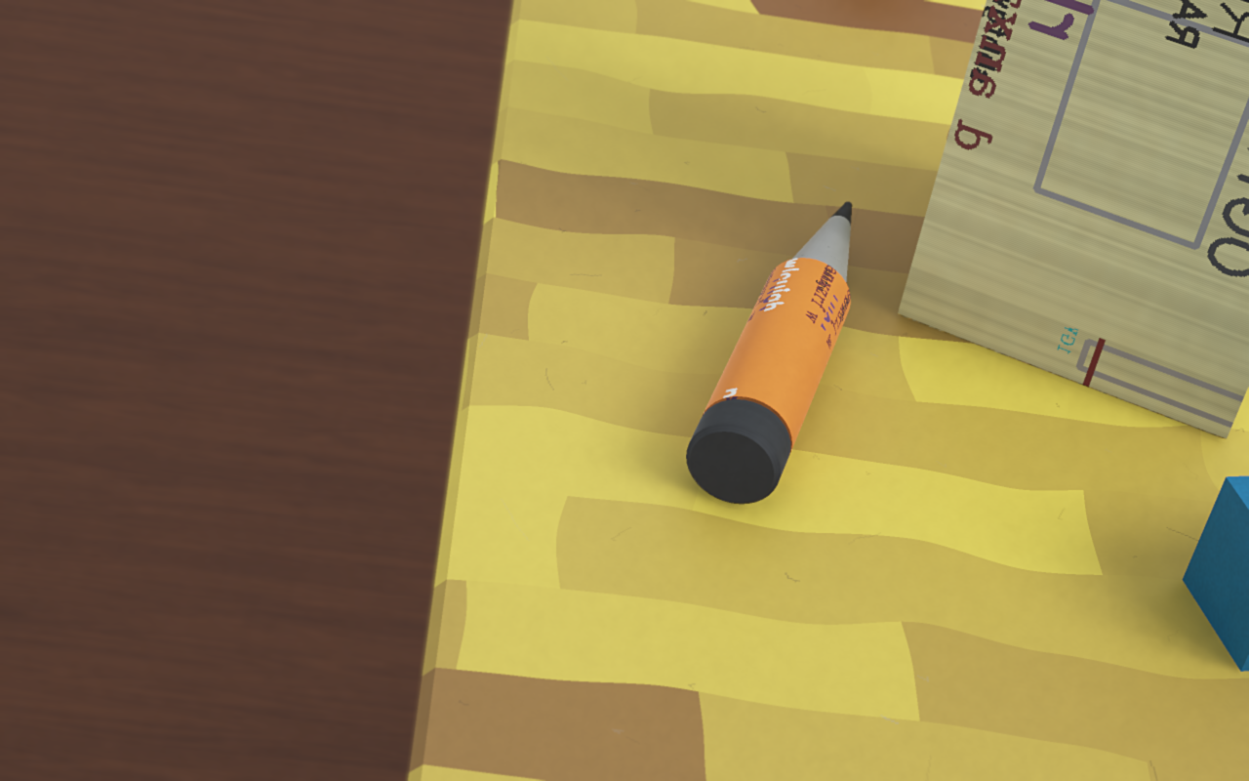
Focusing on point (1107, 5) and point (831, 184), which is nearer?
point (1107, 5)

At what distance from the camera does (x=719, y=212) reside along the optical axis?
45.7 cm

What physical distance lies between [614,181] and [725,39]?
0.080 m

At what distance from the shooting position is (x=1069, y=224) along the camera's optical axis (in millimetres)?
407

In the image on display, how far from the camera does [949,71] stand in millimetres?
528

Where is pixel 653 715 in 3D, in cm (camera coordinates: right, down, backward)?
(0.5, 5.2, -33.3)

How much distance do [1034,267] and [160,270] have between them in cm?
159.0

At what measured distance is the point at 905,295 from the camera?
432 mm

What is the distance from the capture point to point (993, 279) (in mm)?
421

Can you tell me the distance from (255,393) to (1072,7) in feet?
4.825

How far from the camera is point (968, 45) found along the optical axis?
21.31 inches

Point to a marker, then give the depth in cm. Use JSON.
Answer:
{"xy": [774, 370], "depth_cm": 38.3}

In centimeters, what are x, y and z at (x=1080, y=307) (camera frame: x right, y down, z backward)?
(9.1, -1.7, -41.6)

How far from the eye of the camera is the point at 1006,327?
42.5 cm

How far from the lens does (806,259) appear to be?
16.35 inches

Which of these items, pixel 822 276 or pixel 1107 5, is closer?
pixel 1107 5

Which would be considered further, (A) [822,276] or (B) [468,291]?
(B) [468,291]

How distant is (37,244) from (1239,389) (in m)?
1.657
